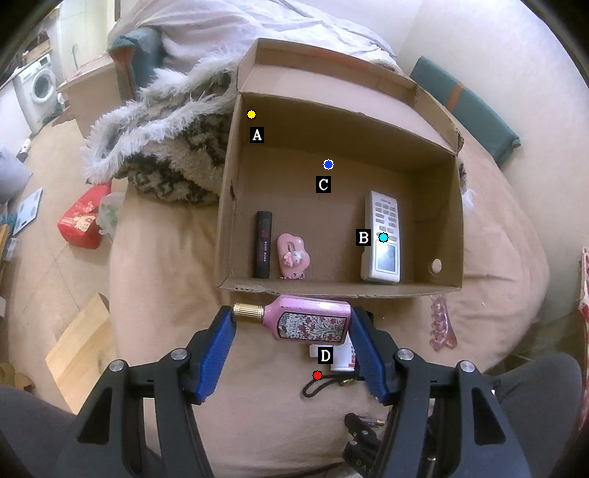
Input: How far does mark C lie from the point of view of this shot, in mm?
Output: About 290 mm
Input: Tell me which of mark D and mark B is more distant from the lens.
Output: Mark B
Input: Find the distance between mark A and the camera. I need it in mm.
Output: About 204 mm
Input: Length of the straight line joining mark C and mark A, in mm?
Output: About 129 mm
